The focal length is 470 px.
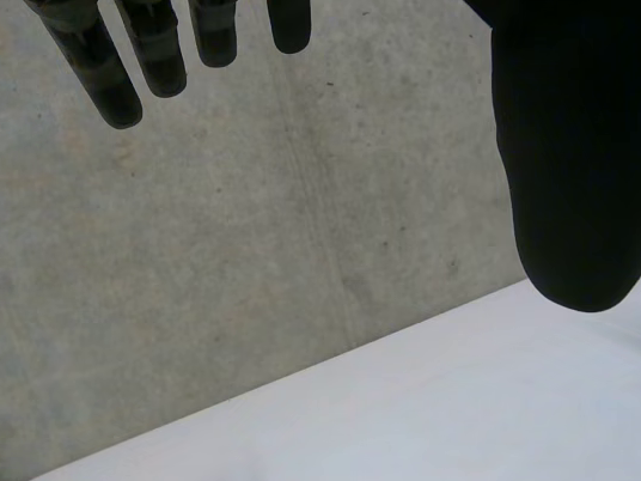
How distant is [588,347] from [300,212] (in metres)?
0.435

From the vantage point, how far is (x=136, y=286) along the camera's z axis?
2.229 ft

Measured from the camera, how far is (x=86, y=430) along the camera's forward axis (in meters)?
0.684

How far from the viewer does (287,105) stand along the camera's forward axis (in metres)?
0.710

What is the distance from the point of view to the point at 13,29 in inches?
23.23

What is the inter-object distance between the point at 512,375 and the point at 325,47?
53.4 cm

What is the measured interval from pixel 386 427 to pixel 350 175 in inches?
14.97

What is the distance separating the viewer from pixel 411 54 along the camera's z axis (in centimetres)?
75.7

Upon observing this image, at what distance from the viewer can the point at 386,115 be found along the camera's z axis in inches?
29.89

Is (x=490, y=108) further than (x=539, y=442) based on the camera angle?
Yes

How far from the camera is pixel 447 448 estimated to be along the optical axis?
19.82 inches

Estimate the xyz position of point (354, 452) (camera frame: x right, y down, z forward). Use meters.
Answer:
(0.038, 0.241, 0.537)

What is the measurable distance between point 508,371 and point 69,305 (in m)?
0.602

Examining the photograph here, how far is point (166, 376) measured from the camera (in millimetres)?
710

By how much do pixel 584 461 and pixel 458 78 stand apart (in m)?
0.590

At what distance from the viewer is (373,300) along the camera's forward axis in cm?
79.7

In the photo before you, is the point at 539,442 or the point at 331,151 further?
the point at 331,151

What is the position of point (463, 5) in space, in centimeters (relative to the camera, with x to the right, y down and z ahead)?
(23.7, -39.0, 77.2)

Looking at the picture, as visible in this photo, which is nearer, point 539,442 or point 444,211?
point 539,442

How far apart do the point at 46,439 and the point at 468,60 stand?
88.5 centimetres

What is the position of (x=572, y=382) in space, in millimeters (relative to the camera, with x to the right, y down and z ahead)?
(289, 163, 548)
